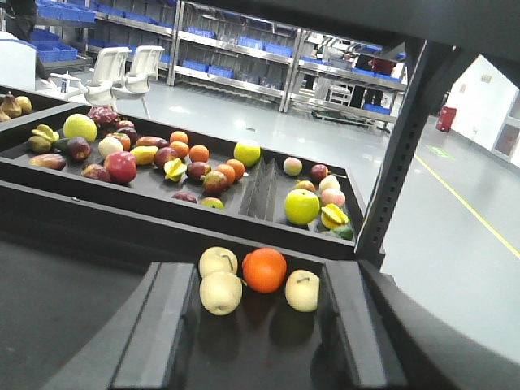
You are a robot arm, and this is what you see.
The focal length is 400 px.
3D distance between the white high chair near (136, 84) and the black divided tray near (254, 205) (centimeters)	269.6
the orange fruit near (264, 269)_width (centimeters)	8.8
